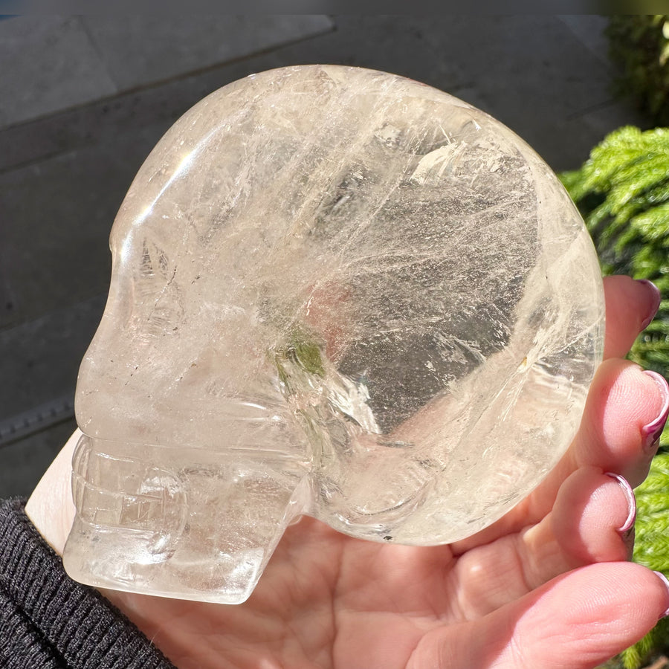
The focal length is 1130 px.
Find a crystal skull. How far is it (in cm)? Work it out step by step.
Pixel: (328, 333)
Endpoints: (64, 560), (536, 154)
Size in pixels = √((536 - 64)² + (560 - 154)²) = 623 px
Real size ≈ 11.3 cm
Distance = focal length · real size / size in pixels = 1130 · 11.3 / 623 = 20.5 cm
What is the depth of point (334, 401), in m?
0.207
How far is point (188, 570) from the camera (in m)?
0.213
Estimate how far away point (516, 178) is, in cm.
20.2
